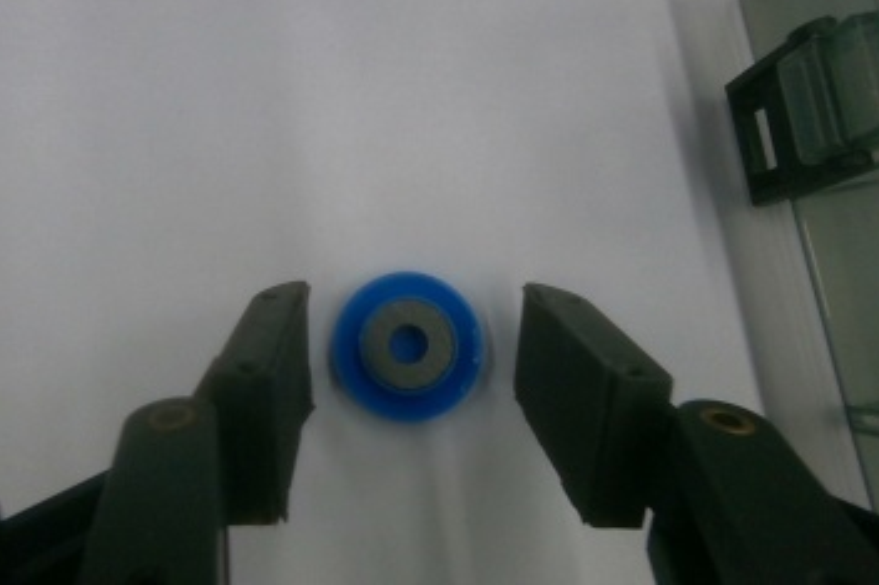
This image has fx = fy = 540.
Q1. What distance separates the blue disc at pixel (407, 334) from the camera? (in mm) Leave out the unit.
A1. 110

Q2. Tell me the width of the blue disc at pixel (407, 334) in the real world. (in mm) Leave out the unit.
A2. 29

